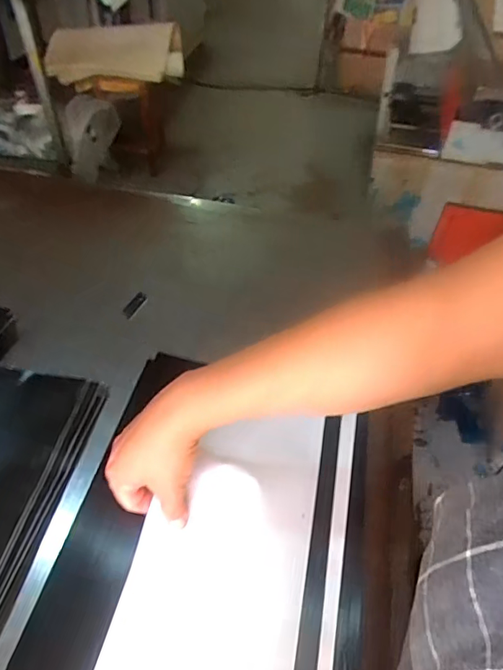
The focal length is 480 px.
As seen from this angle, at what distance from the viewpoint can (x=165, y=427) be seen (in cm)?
36.1

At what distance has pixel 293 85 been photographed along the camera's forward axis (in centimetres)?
246.7

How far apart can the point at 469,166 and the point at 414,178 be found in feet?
0.45

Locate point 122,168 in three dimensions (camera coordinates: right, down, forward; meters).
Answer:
(-0.525, -0.680, 1.955)

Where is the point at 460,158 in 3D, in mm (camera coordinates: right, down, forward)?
(525, -443, 1202)

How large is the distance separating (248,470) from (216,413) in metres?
0.12

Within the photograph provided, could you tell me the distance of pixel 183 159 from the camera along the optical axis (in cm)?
199.0

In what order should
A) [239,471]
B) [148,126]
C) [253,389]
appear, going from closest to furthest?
1. [253,389]
2. [239,471]
3. [148,126]

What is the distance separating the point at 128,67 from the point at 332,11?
0.91 metres

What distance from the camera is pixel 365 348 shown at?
0.32 metres

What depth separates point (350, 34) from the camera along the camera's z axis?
2.05 m

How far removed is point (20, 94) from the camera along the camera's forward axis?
6.257ft

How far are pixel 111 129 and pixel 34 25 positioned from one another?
2.267ft

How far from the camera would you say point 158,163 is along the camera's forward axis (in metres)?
1.96

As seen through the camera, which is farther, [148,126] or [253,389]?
[148,126]

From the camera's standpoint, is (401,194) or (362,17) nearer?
(401,194)

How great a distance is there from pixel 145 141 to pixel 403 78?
3.155 ft

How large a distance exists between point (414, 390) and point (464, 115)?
3.382 ft

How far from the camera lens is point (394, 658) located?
0.39m

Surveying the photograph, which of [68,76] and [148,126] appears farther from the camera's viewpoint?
[148,126]

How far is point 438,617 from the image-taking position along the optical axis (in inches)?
7.69

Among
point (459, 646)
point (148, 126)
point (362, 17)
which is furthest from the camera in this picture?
point (362, 17)

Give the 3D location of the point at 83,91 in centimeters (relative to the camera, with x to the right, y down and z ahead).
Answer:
(-59.0, -85.8, 168.4)
